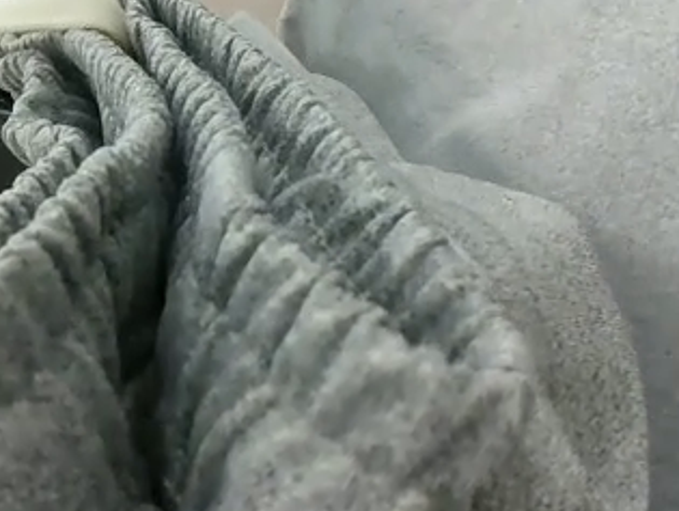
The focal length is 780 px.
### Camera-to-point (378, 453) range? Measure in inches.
3.3

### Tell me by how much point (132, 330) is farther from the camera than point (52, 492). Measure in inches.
0.9

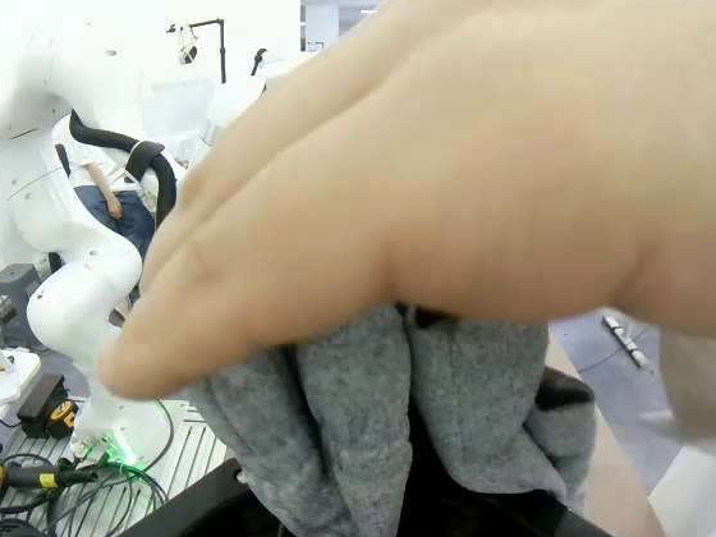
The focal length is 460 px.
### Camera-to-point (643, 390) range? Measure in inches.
73.7

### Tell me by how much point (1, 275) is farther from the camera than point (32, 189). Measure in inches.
68.8

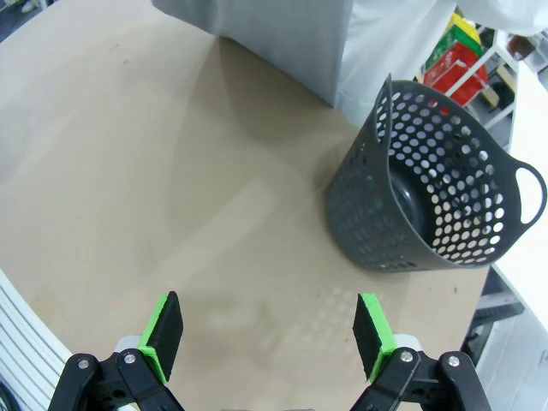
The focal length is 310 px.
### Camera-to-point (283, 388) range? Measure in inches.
15.2

